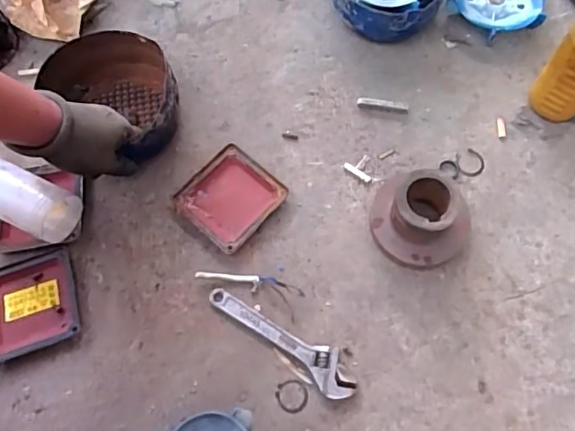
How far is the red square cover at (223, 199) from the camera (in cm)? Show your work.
Edge pixels: (259, 165), (196, 232)
Real size across the view ≈ 11.8 cm
Size in pixels = √((259 − 196)² + (232 − 165)²) = 92 px
Focal length ≈ 530 px
Depth = focal length × real size / size in pixels = 530 × 11.8 / 92 = 68.0 cm
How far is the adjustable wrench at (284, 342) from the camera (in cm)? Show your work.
Edge pixels: (219, 287), (353, 395)
Real size across the view ≈ 19.5 cm
Size in pixels = √((353 − 219)² + (395 − 287)²) = 172 px
Depth = focal length × real size / size in pixels = 530 × 19.5 / 172 = 60.1 cm
